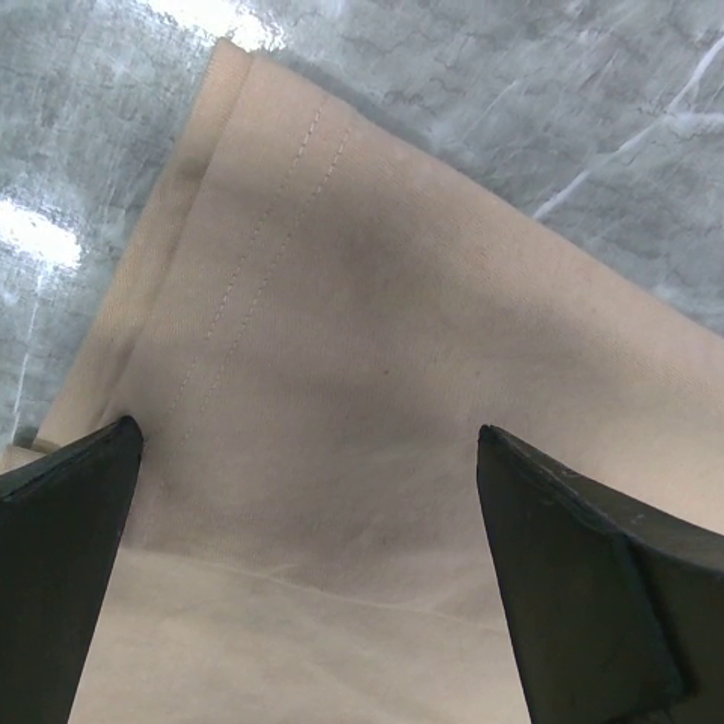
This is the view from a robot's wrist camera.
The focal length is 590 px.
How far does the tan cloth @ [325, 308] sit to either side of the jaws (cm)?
Right by 0.5 cm
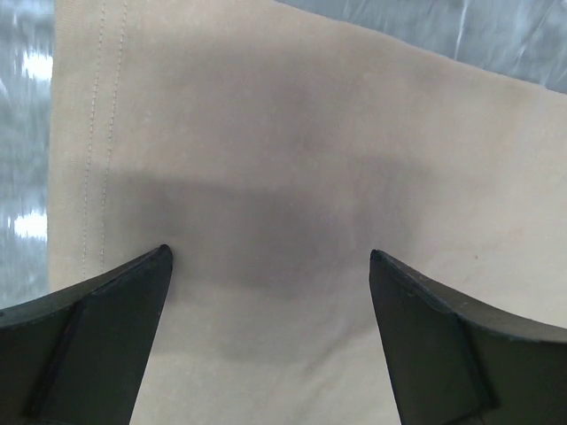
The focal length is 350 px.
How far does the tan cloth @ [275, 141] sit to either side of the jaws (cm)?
Right by 0.2 cm
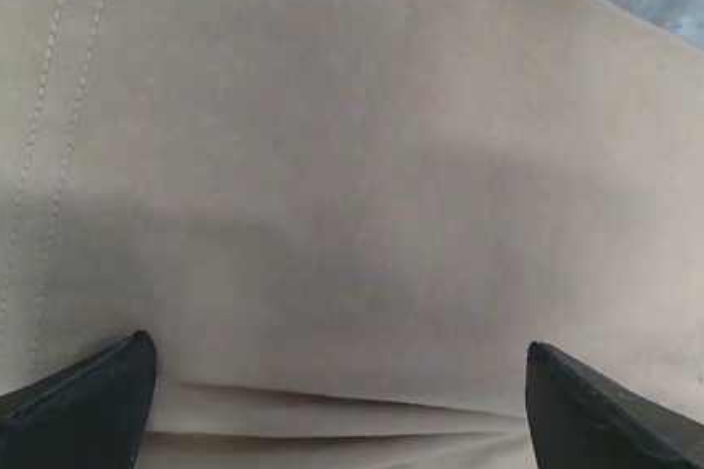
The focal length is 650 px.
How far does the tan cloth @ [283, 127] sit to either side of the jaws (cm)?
Left by 1.2 cm
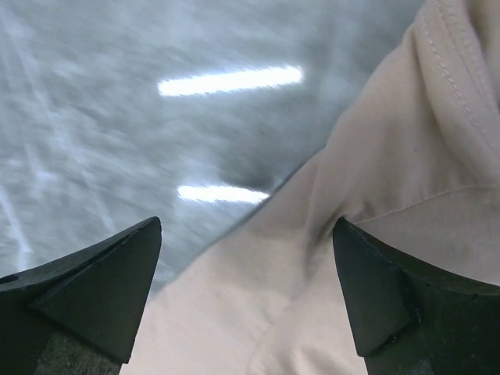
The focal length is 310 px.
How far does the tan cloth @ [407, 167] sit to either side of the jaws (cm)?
Right by 6.9 cm
